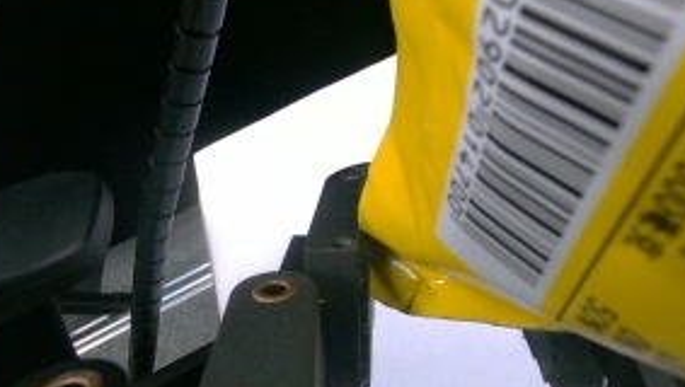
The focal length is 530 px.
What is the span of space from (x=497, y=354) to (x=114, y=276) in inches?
54.57

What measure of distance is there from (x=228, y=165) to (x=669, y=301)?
0.34 meters

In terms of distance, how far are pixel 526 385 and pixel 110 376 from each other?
16.9cm

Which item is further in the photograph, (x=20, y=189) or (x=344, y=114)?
(x=344, y=114)

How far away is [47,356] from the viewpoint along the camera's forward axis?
0.31 meters

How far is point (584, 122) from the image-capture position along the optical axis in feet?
0.15

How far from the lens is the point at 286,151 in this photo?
35.3cm

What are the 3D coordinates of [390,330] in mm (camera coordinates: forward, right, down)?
(234, 22, 60)

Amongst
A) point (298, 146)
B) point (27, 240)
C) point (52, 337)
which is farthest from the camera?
point (298, 146)

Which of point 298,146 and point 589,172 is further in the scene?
point 298,146

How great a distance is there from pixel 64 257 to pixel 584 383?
9.23 inches

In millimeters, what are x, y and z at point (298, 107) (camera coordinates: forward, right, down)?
(382, -30, -62)

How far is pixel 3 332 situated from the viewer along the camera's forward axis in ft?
0.93

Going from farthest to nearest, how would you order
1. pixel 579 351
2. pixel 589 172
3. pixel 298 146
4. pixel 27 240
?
pixel 298 146 > pixel 27 240 > pixel 579 351 > pixel 589 172

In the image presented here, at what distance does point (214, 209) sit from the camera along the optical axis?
1.110 feet

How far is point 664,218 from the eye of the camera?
0.148 ft

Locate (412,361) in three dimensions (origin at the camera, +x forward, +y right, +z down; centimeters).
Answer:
(22.0, 3.0, 7.0)

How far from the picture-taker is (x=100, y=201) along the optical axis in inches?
11.00

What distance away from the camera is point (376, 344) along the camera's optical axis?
232mm

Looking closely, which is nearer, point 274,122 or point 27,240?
point 27,240

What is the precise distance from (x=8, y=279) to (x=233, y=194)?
0.419ft

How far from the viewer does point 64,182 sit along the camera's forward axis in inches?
11.51
